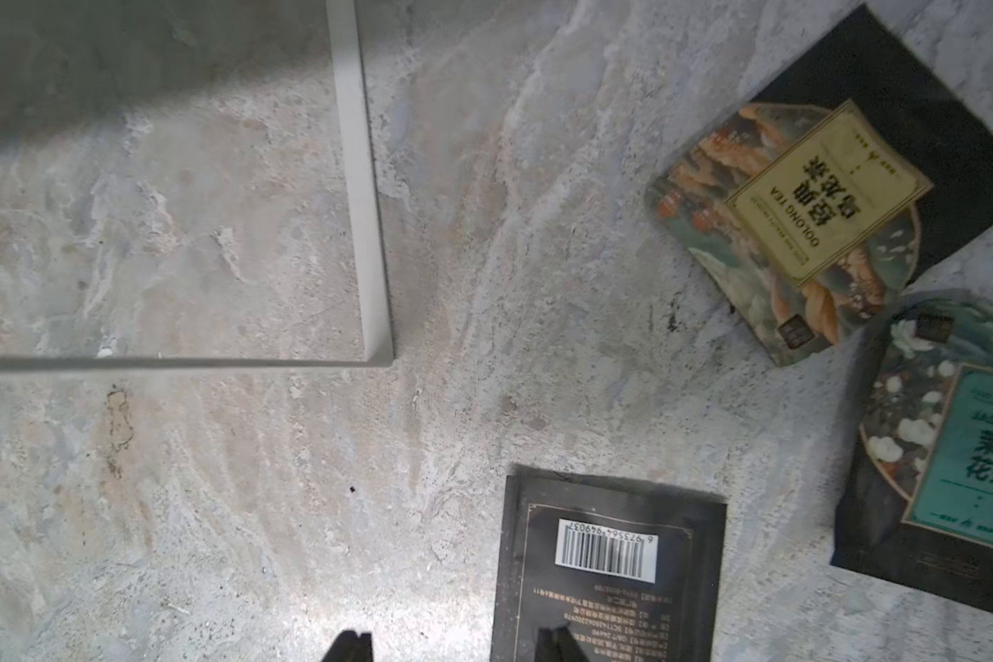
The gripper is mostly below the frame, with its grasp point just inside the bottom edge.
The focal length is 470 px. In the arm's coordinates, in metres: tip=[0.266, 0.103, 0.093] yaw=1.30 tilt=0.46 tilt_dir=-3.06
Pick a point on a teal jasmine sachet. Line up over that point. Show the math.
Teal jasmine sachet: at (988, 466)
Spot straight below the gripper: (487, 516)
Gap right in the picture ≈ 0.160 m
Gap up in the picture ≈ 0.026 m
Picture right, in the arm's axes = (cos(yaw), sin(yaw)) = (cos(1.30), sin(1.30)) = (0.267, 0.964)
Picture up, in the arm's axes = (-sin(yaw), cos(yaw)) = (-0.964, 0.267)
Move = gap right × picture right + gap up × picture up = 0.160 × (0.267, 0.964) + 0.026 × (-0.964, 0.267) = (0.018, 0.161) m
Goal = tip + move = (0.266, 0.103) + (0.018, 0.161) = (0.284, 0.264) m
Length of the move = √(0.018² + 0.161²) = 0.162 m
Lined up before moving (within 0.02 m)? 0.162 ≥ 0.02, so no
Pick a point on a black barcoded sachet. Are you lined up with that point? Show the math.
Black barcoded sachet: at (603, 612)
Spot straight below the gripper: (487, 516)
Gap right in the picture ≈ 0.044 m
Gap up in the picture ≈ -0.032 m
Picture right, in the arm's axes = (cos(yaw), sin(yaw)) = (cos(1.30), sin(1.30)) = (0.267, 0.964)
Picture up, in the arm's axes = (-sin(yaw), cos(yaw)) = (-0.964, 0.267)
Move = gap right × picture right + gap up × picture up = 0.044 × (0.267, 0.964) + (-0.032) × (-0.964, 0.267) = (0.043, 0.034) m
Goal = tip + move = (0.266, 0.103) + (0.043, 0.034) = (0.309, 0.137) m
Length of the move = √(0.043² + 0.034²) = 0.055 m
Lined up (within 0.02 m)? 0.055 ≥ 0.02, so no
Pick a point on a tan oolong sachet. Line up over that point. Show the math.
Tan oolong sachet: at (791, 191)
Spot straight below the gripper: (487, 516)
Gap right in the picture ≈ 0.102 m
Gap up in the picture ≈ 0.110 m
Picture right, in the arm's axes = (cos(yaw), sin(yaw)) = (cos(1.30), sin(1.30)) = (0.267, 0.964)
Picture up, in the arm's axes = (-sin(yaw), cos(yaw)) = (-0.964, 0.267)
Move = gap right × picture right + gap up × picture up = 0.102 × (0.267, 0.964) + 0.110 × (-0.964, 0.267) = (-0.079, 0.128) m
Goal = tip + move = (0.266, 0.103) + (-0.079, 0.128) = (0.187, 0.231) m
Length of the move = √((-0.079)² + 0.128²) = 0.150 m
Lined up before moving (within 0.02 m)? 0.150 ≥ 0.02, so no
